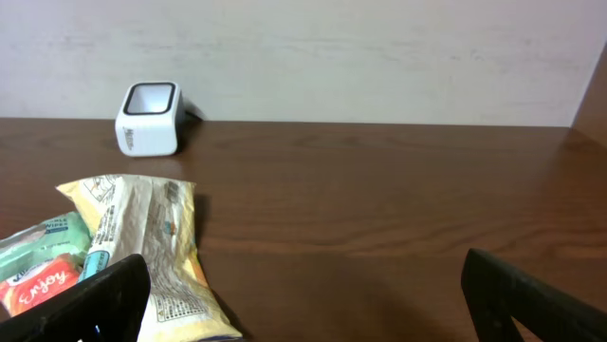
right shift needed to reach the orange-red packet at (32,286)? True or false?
false
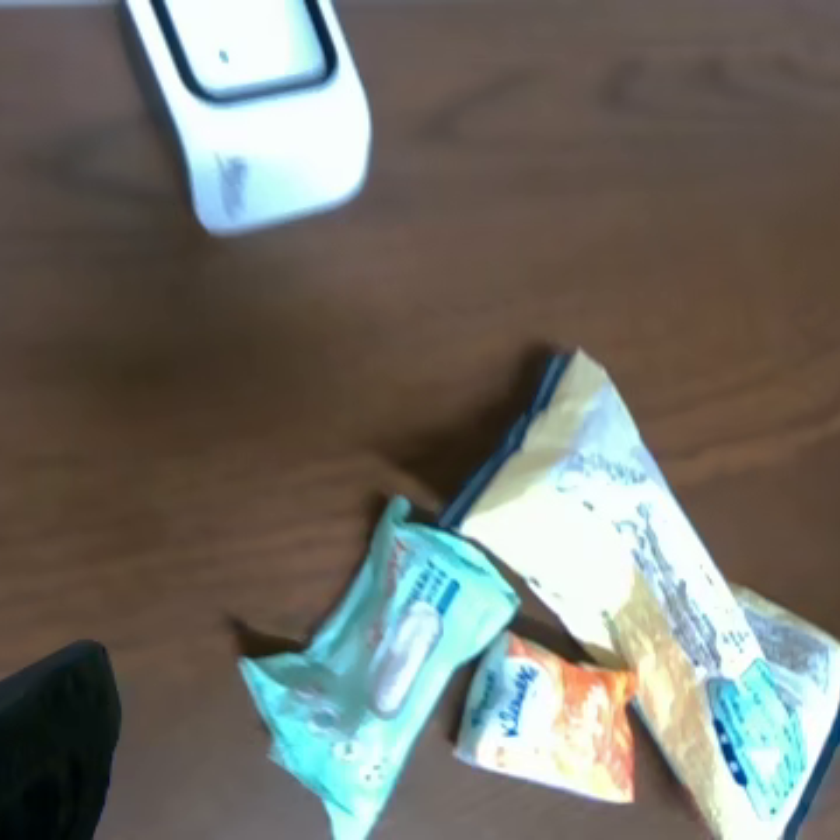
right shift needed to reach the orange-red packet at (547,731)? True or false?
true
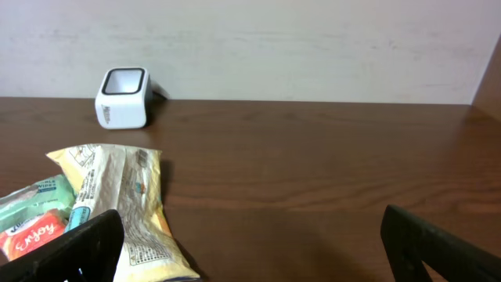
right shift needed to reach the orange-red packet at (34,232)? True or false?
false
